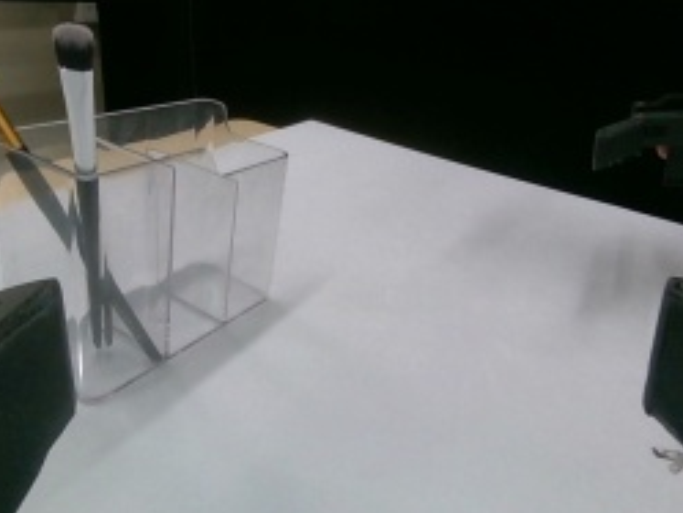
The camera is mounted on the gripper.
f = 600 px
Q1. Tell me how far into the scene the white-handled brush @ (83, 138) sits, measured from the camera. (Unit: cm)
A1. It's 18.6 cm away.

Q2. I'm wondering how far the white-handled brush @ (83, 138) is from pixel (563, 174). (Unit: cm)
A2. Looks like 114.4 cm.

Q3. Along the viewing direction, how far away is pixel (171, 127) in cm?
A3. About 29.6 cm.

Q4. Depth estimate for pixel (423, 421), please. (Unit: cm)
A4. Estimated at 26.6 cm.

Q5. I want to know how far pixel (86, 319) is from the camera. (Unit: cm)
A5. Roughly 22.1 cm from the viewpoint.

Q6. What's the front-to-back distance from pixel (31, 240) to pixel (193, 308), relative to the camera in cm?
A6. 5.2 cm more distance.

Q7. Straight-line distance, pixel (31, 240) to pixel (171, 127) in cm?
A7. Estimated: 10.1 cm.

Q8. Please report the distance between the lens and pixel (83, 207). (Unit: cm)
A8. 19.9 cm, roughly.

